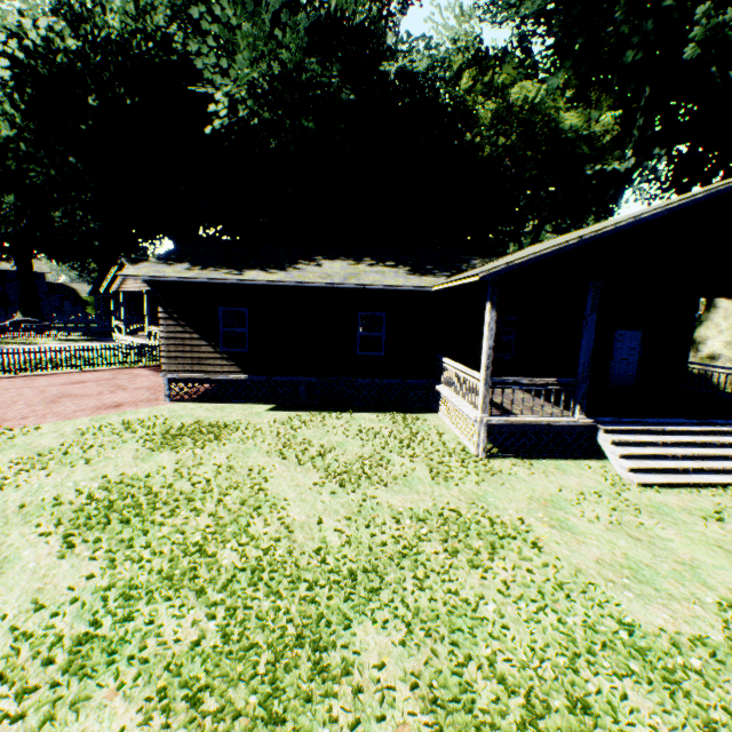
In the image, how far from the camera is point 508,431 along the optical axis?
9.27m

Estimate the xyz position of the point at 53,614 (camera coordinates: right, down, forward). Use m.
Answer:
(-3.57, 2.84, 4.18)

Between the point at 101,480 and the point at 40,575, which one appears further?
the point at 101,480

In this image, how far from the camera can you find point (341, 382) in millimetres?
13938

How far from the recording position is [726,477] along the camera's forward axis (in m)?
8.20

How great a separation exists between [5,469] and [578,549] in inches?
441

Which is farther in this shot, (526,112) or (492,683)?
(526,112)

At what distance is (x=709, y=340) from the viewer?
67.9ft

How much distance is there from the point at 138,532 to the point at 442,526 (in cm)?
486

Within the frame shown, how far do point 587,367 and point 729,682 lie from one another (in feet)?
21.3

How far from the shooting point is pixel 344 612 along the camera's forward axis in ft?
14.2

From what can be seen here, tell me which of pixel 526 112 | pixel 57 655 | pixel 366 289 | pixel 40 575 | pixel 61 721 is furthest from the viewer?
pixel 526 112

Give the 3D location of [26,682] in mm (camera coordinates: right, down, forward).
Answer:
(-3201, 2985, 3455)

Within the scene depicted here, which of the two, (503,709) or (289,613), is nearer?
(503,709)

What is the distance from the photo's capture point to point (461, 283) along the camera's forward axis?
362 inches

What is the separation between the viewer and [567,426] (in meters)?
9.37

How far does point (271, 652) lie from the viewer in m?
3.83

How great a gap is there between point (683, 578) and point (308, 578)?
528 centimetres

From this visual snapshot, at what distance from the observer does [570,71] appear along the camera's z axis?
66.3 ft

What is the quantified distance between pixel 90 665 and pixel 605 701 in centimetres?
499

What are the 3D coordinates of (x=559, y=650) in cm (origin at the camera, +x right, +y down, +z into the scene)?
(211, 310, 399)

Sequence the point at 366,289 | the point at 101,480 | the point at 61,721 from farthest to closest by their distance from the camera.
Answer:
1. the point at 366,289
2. the point at 101,480
3. the point at 61,721

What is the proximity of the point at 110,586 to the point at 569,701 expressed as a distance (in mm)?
5281
